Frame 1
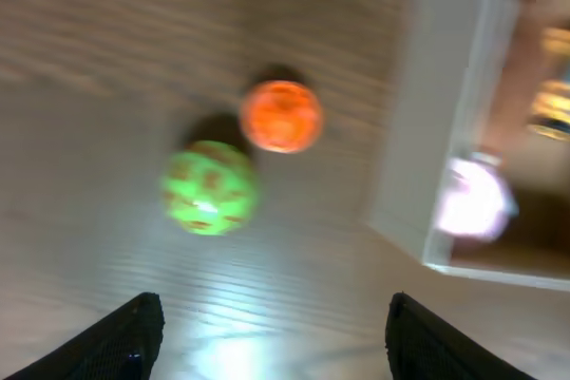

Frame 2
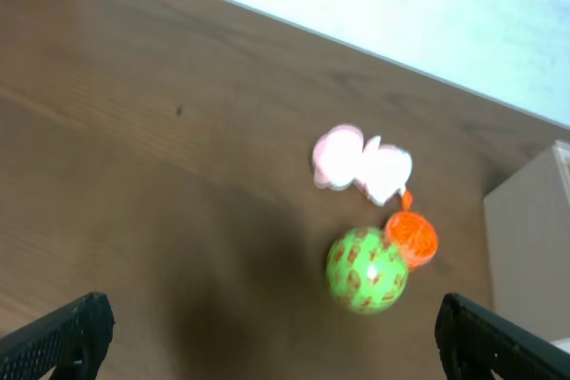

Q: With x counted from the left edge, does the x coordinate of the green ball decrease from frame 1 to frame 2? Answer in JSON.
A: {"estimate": "no"}
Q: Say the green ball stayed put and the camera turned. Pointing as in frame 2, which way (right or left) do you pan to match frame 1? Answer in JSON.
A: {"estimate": "right"}
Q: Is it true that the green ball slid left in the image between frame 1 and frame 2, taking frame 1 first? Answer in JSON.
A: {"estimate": "no"}
